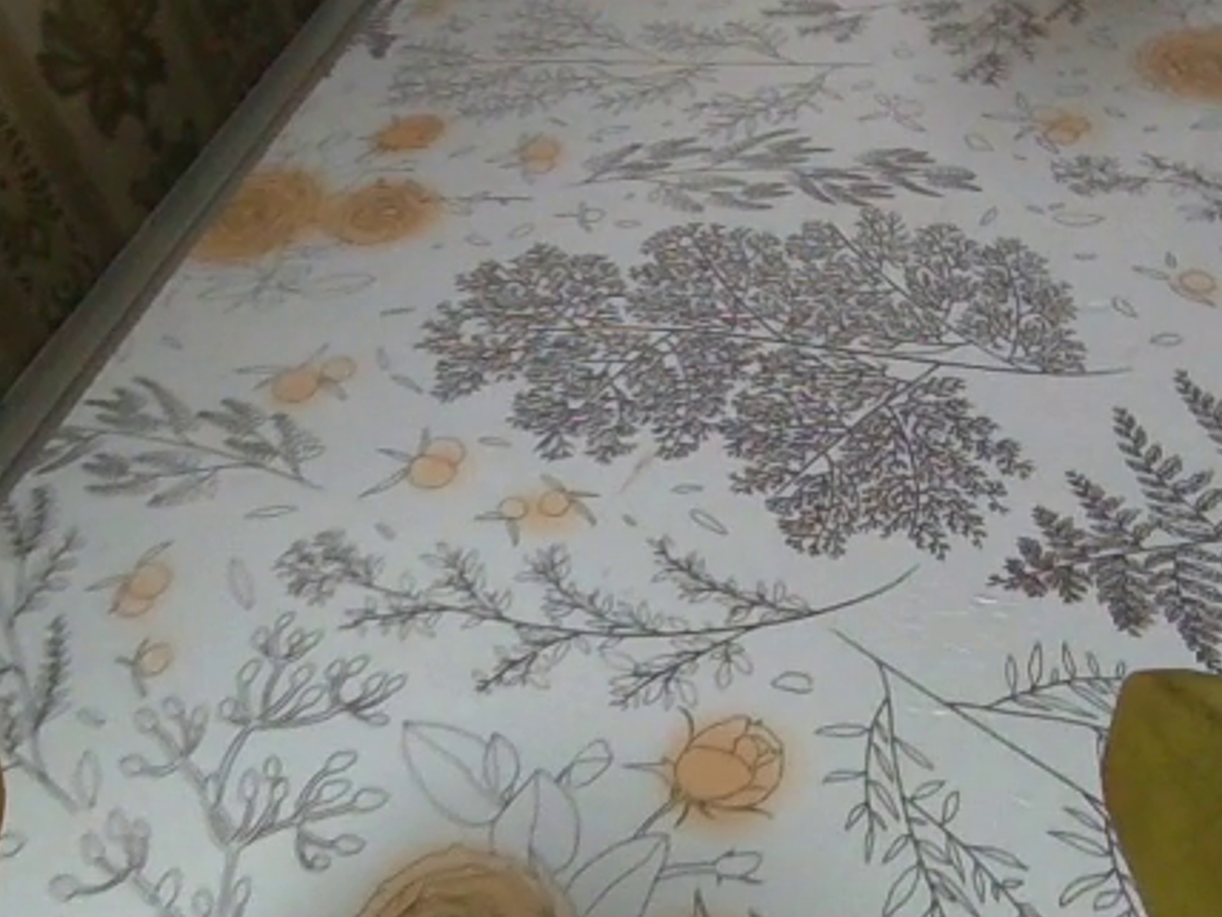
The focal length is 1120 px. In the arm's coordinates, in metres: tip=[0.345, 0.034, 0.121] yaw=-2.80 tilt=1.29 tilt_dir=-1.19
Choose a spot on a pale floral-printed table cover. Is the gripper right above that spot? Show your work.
Pale floral-printed table cover: at (817, 309)
Going straight down, the gripper lands: below the image
Gap right in the image ≈ 0.056 m
Gap up in the image ≈ 0.158 m
Image right, in the arm's axes = (cos(yaw), sin(yaw)) = (cos(-2.80), sin(-2.80)) = (-0.942, -0.335)
Image up, in the arm's axes = (-sin(yaw), cos(yaw)) = (0.335, -0.942)
Move = gap right × image right + gap up × image up = 0.056 × (-0.942, -0.335) + 0.158 × (0.335, -0.942) = (0.000, -0.168) m
Goal = tip + move = (0.345, 0.034) + (0.000, -0.168) = (0.345, -0.134) m
Length of the move = √(0.000² + (-0.168)²) = 0.168 m
Lined up (within 0.02 m)? 0.168 ≥ 0.02, so no
